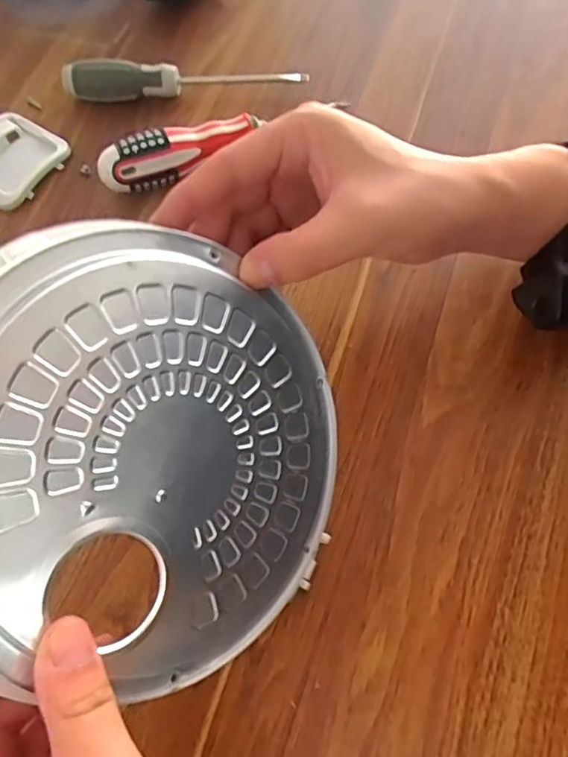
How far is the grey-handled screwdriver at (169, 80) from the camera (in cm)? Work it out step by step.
Edges: (62, 80), (309, 80)
Actual size across the line of sight ~ 19.4 cm
Size in the image = 309 - 62 = 247 px
Focal length ~ 580 px
Depth = focal length * actual size / size in the image = 580 * 19.4 / 247 = 45.6 cm
